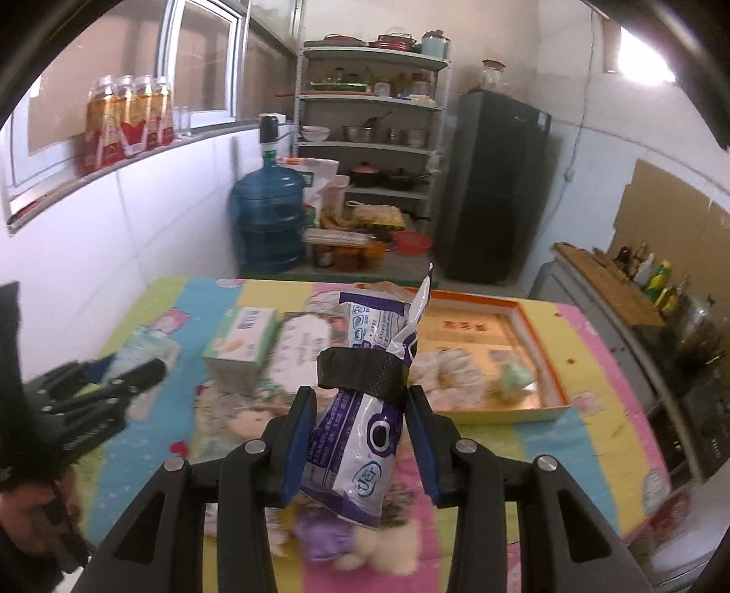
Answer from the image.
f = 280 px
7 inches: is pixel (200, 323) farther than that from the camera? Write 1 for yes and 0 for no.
1

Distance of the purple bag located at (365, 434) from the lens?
roughly 3.7 inches

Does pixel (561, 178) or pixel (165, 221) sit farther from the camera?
pixel (561, 178)

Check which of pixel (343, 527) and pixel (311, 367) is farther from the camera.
pixel (311, 367)

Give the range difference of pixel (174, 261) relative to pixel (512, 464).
roughly 20.1 inches

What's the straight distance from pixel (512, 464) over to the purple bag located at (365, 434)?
roughly 2.0 inches

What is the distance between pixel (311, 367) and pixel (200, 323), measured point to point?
roughly 9.5 inches

